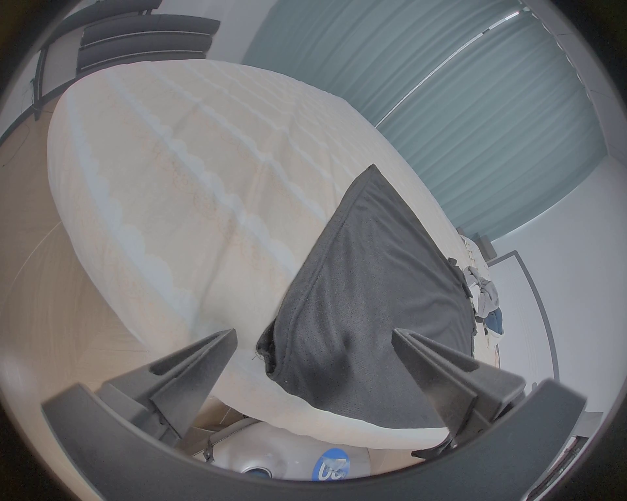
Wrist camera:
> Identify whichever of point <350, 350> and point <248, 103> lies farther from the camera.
The more distant is point <248, 103>.
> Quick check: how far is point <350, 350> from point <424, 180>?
About 1.735 m.
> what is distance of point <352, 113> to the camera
Point <352, 113> sits about 0.750 m away.
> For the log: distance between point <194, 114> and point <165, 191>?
roughly 0.127 m
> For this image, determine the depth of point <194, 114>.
Depth: 0.138 m.
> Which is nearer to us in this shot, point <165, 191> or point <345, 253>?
It looks like point <165, 191> is nearer.
